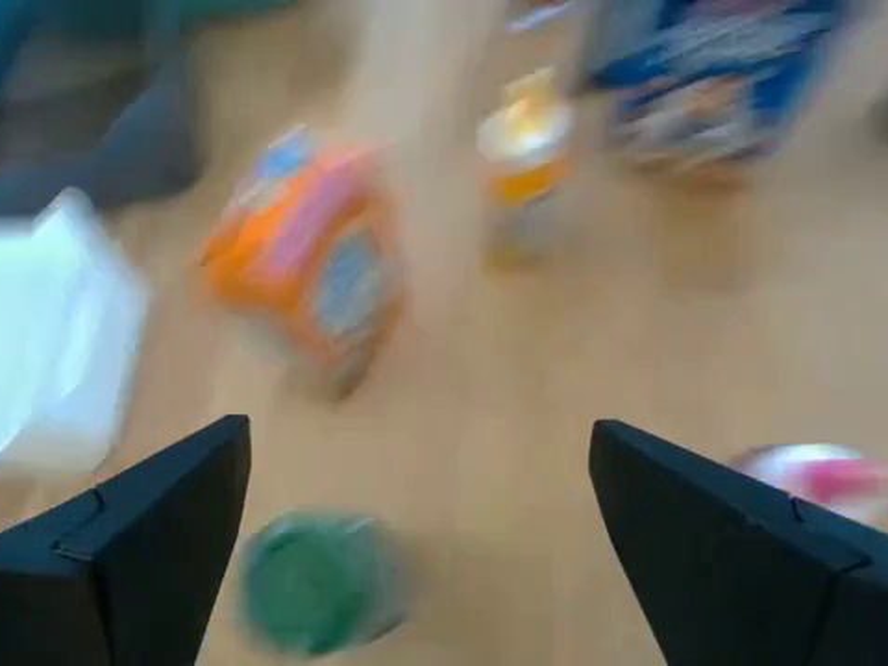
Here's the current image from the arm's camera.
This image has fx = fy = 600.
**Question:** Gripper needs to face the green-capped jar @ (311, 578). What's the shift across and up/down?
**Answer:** Roughly 2.6 centimetres to the left and 8.0 centimetres down.

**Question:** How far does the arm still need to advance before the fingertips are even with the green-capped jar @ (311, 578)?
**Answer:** 5.5 centimetres.

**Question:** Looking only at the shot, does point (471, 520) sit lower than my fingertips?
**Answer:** Yes.

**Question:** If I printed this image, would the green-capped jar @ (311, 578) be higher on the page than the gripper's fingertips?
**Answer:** No.

